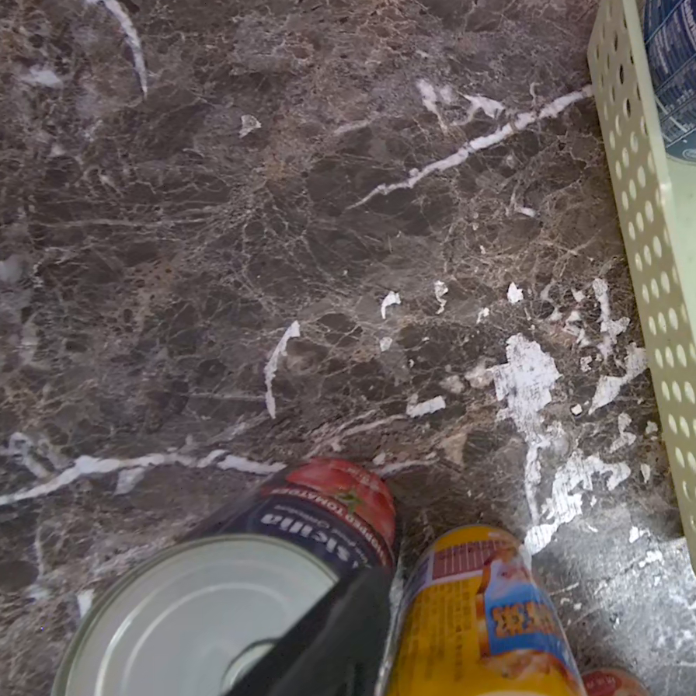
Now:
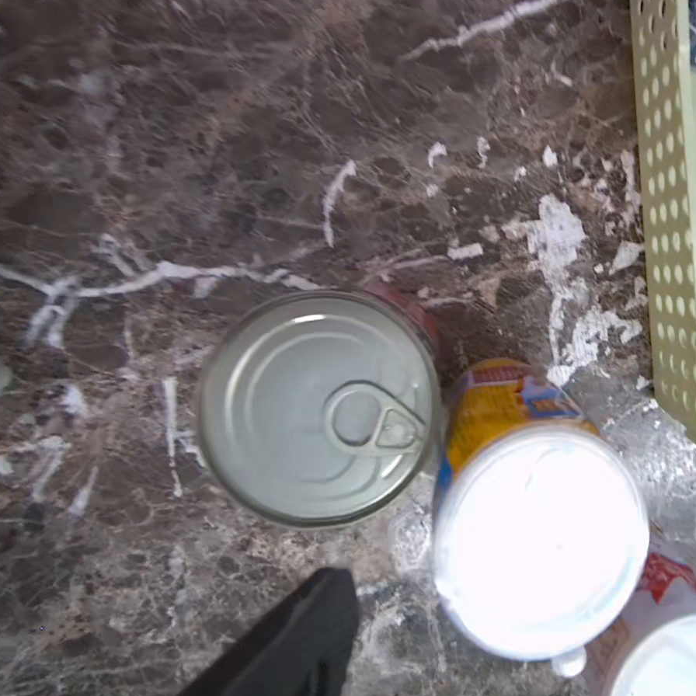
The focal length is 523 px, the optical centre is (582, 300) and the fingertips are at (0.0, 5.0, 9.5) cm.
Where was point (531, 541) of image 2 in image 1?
out of view
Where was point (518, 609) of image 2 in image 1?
out of view
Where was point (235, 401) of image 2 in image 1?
[108, 686]
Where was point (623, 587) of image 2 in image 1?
out of view
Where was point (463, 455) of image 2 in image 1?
out of view
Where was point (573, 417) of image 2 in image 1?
[539, 651]
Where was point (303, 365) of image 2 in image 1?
[198, 627]
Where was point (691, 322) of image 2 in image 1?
out of view
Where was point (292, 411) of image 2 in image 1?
[183, 686]
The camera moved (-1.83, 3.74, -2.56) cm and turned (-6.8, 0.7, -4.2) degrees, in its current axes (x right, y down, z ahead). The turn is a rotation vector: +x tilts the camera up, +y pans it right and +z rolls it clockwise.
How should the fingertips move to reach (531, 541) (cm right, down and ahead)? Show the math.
Same point in image 1: out of view, so can't triangulate
Depth ~ 15.5 cm
Right of the camera ~ -1.5 cm
Down from the camera ~ 6.7 cm
From the fingertips = (right, down, depth) - fingertips = (-1.5, 6.7, 15.5) - (0.0, 5.0, 9.5) = (-1.5, 1.7, 6.0) cm
Would closing now pinch that exact spot? no
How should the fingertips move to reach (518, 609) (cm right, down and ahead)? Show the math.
Same point in image 1: out of view, so can't triangulate
Depth ~ 15.3 cm
Right of the camera ~ -1.9 cm
Down from the camera ~ 8.5 cm
From the fingertips = (right, down, depth) - fingertips = (-1.9, 8.5, 15.3) - (0.0, 5.0, 9.5) = (-1.9, 3.5, 5.8) cm
Would closing now pinch that exact spot? no
